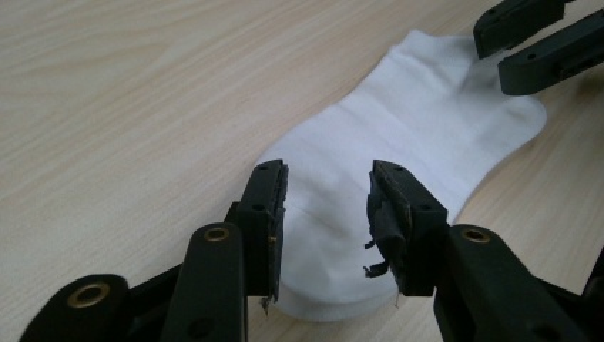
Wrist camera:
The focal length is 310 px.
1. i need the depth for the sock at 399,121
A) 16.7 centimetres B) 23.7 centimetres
A)
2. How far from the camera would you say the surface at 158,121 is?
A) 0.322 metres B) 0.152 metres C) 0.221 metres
B)
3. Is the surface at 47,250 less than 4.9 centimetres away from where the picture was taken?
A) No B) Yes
A)
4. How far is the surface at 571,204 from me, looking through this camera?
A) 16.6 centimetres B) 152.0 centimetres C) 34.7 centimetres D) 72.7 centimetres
A)
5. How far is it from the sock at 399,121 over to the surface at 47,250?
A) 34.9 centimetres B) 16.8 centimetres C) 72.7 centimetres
B)
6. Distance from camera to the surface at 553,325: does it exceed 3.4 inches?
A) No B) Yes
A)
